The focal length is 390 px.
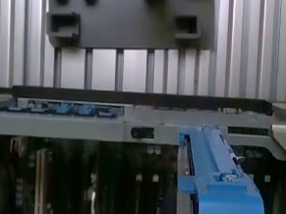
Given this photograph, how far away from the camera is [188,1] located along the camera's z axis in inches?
18.97

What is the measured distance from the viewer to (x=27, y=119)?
1.099 ft

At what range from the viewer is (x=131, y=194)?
1.610 feet

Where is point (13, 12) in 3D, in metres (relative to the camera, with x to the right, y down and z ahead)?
(-0.162, -0.119, 0.499)

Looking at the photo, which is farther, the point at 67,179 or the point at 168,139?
the point at 67,179

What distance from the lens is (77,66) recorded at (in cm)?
50.2

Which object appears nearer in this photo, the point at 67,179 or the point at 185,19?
the point at 185,19

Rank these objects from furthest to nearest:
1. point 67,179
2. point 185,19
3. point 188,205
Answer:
point 67,179 → point 185,19 → point 188,205

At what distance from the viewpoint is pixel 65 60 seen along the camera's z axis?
0.501m

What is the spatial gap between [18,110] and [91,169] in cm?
15.2

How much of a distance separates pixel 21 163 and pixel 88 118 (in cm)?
18.9

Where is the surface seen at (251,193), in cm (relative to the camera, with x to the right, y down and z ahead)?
(3.3, 2.7, 11.8)

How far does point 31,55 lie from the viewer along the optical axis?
503mm

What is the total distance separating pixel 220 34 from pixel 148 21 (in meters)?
0.093

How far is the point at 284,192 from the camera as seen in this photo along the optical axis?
44.3cm

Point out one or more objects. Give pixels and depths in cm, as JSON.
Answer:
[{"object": "disk", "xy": [219, 190], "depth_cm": 12.2}]

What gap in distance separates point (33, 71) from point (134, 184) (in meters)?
0.191

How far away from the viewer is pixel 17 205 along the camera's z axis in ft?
1.639
